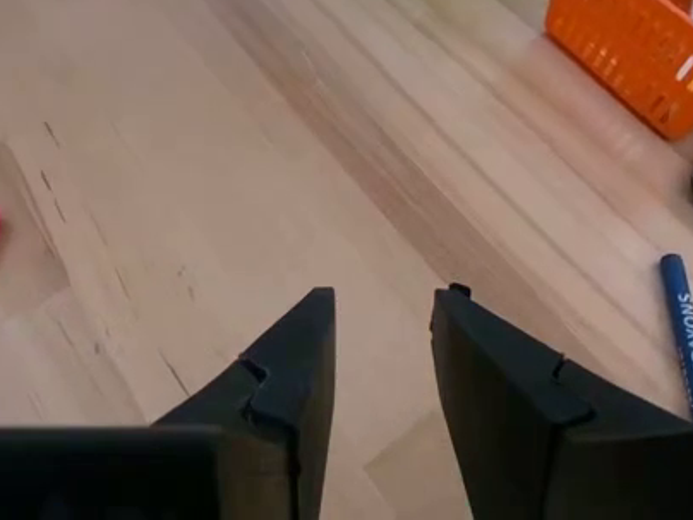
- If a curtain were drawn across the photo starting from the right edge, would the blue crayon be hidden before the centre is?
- yes
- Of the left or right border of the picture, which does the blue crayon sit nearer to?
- right
